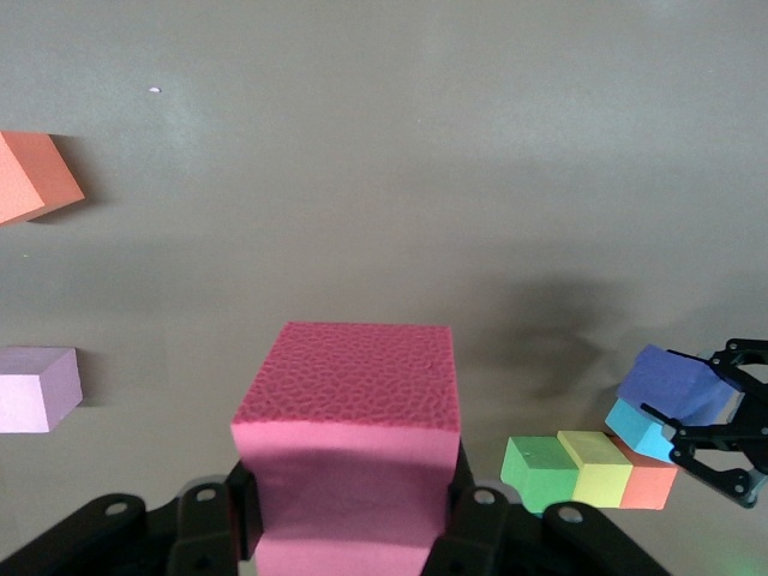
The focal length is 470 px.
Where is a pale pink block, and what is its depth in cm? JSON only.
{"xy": [36, 389], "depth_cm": 41.0}
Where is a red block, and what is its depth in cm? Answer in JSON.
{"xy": [349, 409], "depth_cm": 12.2}
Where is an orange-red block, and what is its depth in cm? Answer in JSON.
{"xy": [30, 179], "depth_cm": 35.8}
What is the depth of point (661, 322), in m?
0.537
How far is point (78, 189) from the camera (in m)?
0.417
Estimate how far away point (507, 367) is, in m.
0.529
